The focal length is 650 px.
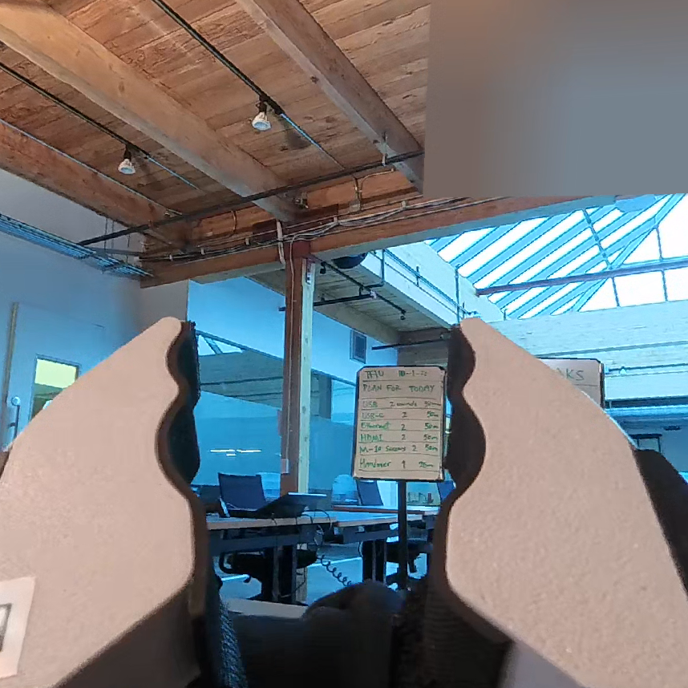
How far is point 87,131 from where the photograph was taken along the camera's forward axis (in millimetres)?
4766

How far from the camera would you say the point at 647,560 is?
0.245ft

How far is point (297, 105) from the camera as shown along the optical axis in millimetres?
4472

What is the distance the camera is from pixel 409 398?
5.903 ft
